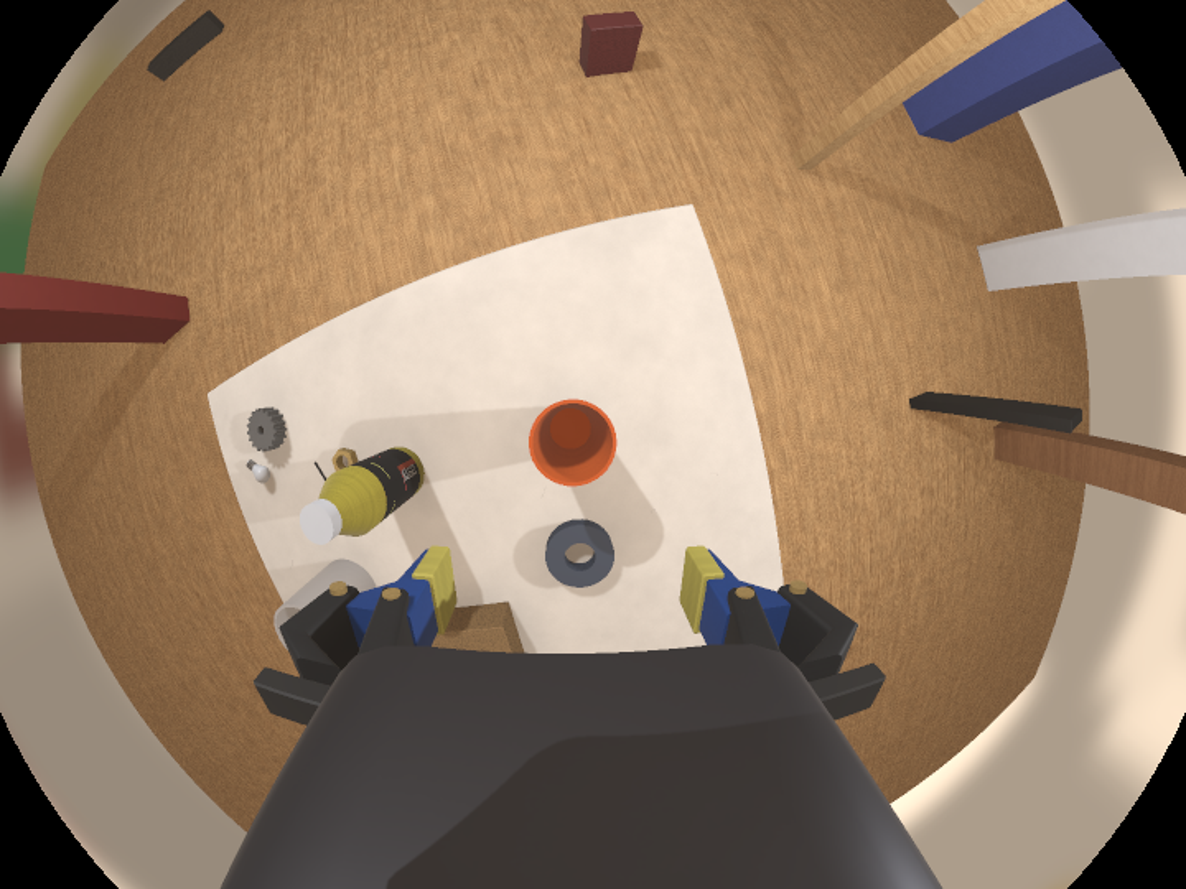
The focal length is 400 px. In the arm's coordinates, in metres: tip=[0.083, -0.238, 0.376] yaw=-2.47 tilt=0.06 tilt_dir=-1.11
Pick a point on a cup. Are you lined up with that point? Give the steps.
Cup: at (572, 443)
Where the gripper would land: (564, 439)
Offset right in the image ≈ 0.008 m
Offset up in the image ≈ -0.004 m
Image right, in the arm's axes = (cos(yaw), sin(yaw)) = (cos(-2.47), sin(-2.47)) = (-0.783, -0.622)
Image up, in the arm's axes = (-sin(yaw), cos(yaw)) = (0.622, -0.783)
Move = offset right × image right + offset up × image up = 0.008 × (-0.783, -0.622) + (-0.004) × (0.622, -0.783) = (-0.009, -0.002) m
New position = tip + move = (0.083, -0.238) + (-0.009, -0.002) = (0.074, -0.240) m
Distance to move = √((-0.009)² + (-0.002)²) = 0.009 m
Lined up (within 0.02 m)? 0.009 < 0.02, so yes
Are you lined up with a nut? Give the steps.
Nut: at (340, 455)
Where the gripper would land: (564, 439)
Offset right in the image ≈ -0.242 m
Offset up in the image ≈ -0.015 m
Image right, in the arm's axes = (cos(yaw), sin(yaw)) = (cos(-2.47), sin(-2.47)) = (-0.783, -0.622)
Image up, in the arm's axes = (-sin(yaw), cos(yaw)) = (0.622, -0.783)
Move = offset right × image right + offset up × image up = -0.242 × (-0.783, -0.622) + (-0.015) × (0.622, -0.783) = (0.180, 0.162) m
New position = tip + move = (0.083, -0.238) + (0.180, 0.162) = (0.263, -0.076) m
Distance to move = √(0.180² + 0.162²) = 0.242 m
Lined up (within 0.02 m)? 0.242 ≥ 0.02, so no
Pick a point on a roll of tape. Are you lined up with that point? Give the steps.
Roll of tape: at (585, 568)
Where the gripper would land: (564, 439)
Offset right in the image ≈ 0.022 m
Offset up in the image ≈ -0.135 m
Image right, in the arm's axes = (cos(yaw), sin(yaw)) = (cos(-2.47), sin(-2.47)) = (-0.783, -0.622)
Image up, in the arm's axes = (-sin(yaw), cos(yaw)) = (0.622, -0.783)
Move = offset right × image right + offset up × image up = 0.022 × (-0.783, -0.622) + (-0.135) × (0.622, -0.783) = (-0.101, 0.092) m
New position = tip + move = (0.083, -0.238) + (-0.101, 0.092) = (-0.018, -0.146) m
Distance to move = √((-0.101)² + 0.092²) = 0.137 m
Lined up (within 0.02 m)? 0.137 ≥ 0.02, so no
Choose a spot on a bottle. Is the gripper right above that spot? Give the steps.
Bottle: at (363, 494)
Where the gripper would land: (564, 439)
Offset right in the image ≈ -0.154 m
Offset up in the image ≈ -0.025 m
Image right, in the arm's axes = (cos(yaw), sin(yaw)) = (cos(-2.47), sin(-2.47)) = (-0.783, -0.622)
Image up, in the arm's axes = (-sin(yaw), cos(yaw)) = (0.622, -0.783)
Move = offset right × image right + offset up × image up = -0.154 × (-0.783, -0.622) + (-0.025) × (0.622, -0.783) = (0.105, 0.115) m
New position = tip + move = (0.083, -0.238) + (0.105, 0.115) = (0.188, -0.123) m
Distance to move = √(0.105² + 0.115²) = 0.156 m
Lined up (within 0.02 m)? 0.156 ≥ 0.02, so no
